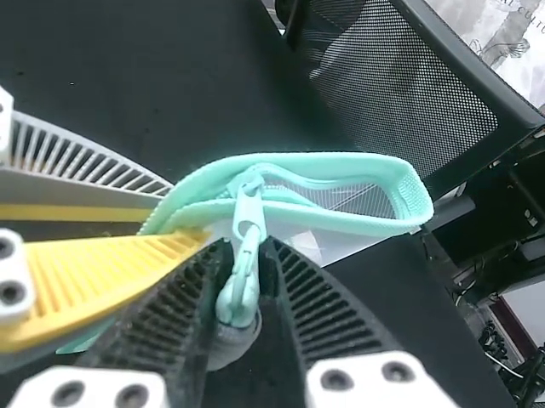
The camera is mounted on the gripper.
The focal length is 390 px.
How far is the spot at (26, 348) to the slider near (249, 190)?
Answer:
about 7.3 cm
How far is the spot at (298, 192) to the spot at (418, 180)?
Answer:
about 9.1 cm
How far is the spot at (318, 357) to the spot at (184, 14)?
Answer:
about 52.7 cm
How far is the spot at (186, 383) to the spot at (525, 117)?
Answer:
about 58.3 cm
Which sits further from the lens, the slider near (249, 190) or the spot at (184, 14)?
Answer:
the spot at (184, 14)
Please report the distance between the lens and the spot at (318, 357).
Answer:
about 8.6 cm
